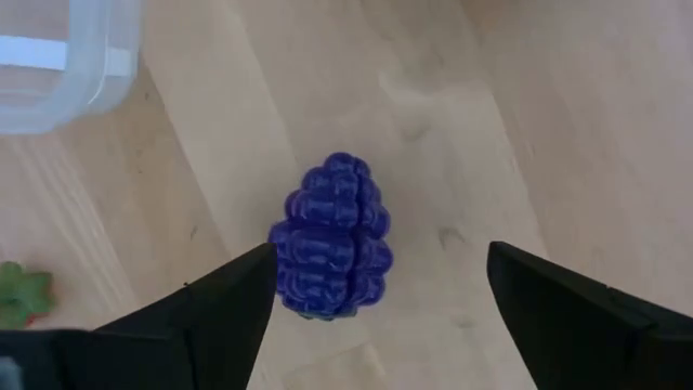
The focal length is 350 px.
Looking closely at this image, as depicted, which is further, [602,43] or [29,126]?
[602,43]

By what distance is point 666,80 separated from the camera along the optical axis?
0.530 feet

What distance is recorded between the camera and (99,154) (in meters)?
0.157

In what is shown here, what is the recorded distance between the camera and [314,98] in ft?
0.520

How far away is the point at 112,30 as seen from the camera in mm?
154

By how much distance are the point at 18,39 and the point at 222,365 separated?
0.178 m

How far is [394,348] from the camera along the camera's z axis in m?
0.169

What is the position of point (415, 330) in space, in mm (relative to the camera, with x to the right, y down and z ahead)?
(32, 65, 168)

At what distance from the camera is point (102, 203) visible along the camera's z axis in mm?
159

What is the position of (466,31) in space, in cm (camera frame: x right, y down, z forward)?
(5.4, -7.5, 15.8)

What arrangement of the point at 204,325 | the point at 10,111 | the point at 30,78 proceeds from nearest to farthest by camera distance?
the point at 204,325
the point at 10,111
the point at 30,78

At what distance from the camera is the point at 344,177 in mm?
131

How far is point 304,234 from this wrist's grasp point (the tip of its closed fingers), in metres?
0.030

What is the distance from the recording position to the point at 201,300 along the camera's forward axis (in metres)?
0.068

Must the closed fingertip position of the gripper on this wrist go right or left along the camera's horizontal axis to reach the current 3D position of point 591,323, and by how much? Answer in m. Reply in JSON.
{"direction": "right", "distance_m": 0.035}

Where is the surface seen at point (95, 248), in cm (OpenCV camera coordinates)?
(-11.7, 2.4, 16.1)

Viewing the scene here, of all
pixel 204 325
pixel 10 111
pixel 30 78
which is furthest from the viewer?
pixel 30 78

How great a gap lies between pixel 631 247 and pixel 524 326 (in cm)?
12.3

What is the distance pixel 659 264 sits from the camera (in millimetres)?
168

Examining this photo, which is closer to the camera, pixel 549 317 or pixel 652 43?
pixel 549 317

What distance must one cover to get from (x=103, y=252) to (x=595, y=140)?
235mm

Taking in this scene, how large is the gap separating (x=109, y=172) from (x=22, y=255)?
0.185 feet

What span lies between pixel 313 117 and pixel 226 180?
1.93 inches

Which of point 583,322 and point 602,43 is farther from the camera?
point 602,43

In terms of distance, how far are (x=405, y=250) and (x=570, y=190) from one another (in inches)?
3.27

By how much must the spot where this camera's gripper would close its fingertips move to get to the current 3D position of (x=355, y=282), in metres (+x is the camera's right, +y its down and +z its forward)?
(-0.008, 0.011, 0.012)

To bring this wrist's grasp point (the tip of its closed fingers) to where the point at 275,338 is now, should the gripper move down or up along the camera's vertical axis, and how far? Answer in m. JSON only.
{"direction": "down", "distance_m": 0.049}
